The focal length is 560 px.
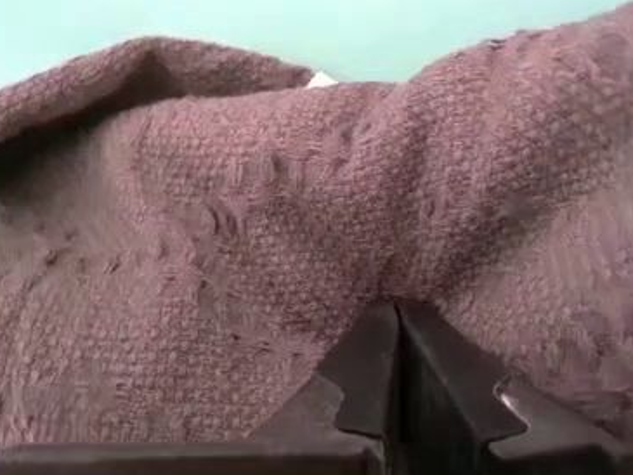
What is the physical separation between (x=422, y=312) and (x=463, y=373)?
0.03 metres

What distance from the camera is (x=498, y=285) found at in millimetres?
102

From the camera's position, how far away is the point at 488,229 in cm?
10.3

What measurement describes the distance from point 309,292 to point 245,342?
0.02m

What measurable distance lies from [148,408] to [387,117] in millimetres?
72

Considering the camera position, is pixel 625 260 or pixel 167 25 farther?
pixel 167 25

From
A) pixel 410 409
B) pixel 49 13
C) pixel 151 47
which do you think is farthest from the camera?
pixel 49 13

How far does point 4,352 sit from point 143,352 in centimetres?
2.8

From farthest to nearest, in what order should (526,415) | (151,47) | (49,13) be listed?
(49,13) > (151,47) > (526,415)

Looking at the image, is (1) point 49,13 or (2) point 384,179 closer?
(2) point 384,179

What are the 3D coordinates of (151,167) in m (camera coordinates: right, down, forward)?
(-0.036, -0.016, 0.126)

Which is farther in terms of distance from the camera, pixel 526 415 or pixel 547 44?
pixel 547 44

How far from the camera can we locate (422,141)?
10.6 centimetres

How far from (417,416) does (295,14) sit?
0.341 ft

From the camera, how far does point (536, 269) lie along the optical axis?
100 mm

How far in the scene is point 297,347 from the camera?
0.11m

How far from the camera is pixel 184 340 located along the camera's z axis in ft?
0.36

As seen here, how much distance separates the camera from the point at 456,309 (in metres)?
0.10

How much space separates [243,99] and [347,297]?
50mm

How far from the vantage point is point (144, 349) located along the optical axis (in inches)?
4.35

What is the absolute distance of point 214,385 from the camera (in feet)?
0.36

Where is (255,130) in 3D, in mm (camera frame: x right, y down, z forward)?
(-12, -22, 117)

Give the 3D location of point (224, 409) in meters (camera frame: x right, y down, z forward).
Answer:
(-0.017, 0.033, 0.107)
